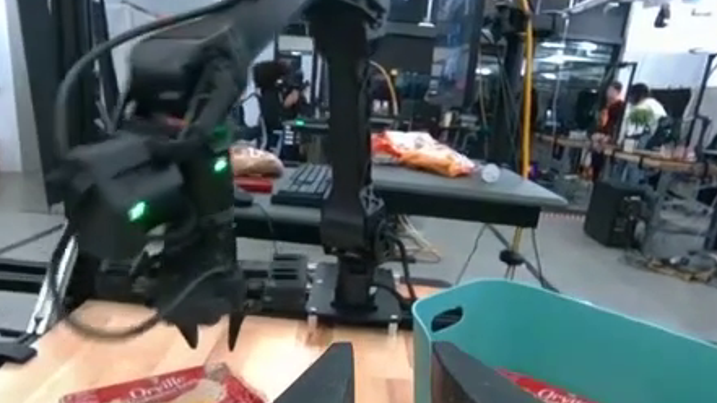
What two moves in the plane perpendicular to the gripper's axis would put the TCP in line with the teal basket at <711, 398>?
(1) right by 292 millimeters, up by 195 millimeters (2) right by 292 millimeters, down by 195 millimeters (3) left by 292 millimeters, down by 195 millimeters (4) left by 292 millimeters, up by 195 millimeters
2

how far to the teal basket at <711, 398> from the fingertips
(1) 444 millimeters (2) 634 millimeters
1

